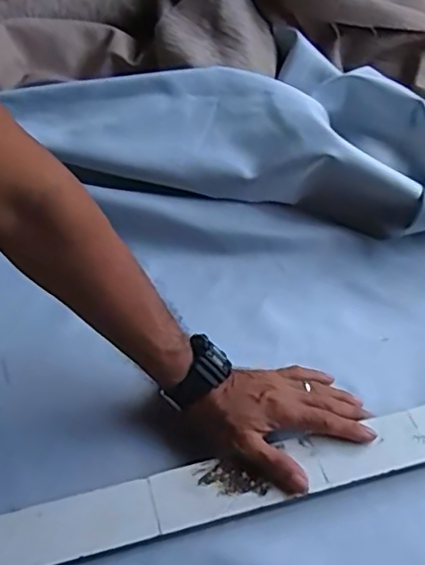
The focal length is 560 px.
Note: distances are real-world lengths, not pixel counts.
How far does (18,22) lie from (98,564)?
81.0 cm

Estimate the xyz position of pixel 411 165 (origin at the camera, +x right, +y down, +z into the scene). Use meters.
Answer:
(0.268, -0.159, 0.781)

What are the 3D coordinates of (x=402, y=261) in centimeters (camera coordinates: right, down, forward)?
(23.3, -2.6, 71.3)

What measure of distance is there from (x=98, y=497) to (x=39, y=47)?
70.8 centimetres

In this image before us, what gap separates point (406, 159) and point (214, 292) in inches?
13.24

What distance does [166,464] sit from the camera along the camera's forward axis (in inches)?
20.11

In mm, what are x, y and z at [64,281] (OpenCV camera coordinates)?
(-118, -1, 441)

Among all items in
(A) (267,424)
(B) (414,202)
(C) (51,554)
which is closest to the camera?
(C) (51,554)

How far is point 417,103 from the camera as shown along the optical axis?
752mm

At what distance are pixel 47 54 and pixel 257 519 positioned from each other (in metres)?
0.754

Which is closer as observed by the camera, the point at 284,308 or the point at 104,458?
the point at 104,458

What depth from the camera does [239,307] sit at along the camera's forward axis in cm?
65.9

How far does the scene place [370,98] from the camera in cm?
78.3

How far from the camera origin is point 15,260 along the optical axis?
0.433 m

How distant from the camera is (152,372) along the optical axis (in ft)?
1.659

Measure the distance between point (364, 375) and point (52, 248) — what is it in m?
0.362

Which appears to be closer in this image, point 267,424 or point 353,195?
point 267,424

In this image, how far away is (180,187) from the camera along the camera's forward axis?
2.294 ft

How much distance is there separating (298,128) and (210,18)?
317 millimetres

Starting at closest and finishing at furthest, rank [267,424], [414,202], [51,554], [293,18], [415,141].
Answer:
[51,554] < [267,424] < [414,202] < [415,141] < [293,18]

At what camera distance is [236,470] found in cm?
50.9

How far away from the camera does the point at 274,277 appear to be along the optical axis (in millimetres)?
683

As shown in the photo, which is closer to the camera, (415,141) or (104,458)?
(104,458)
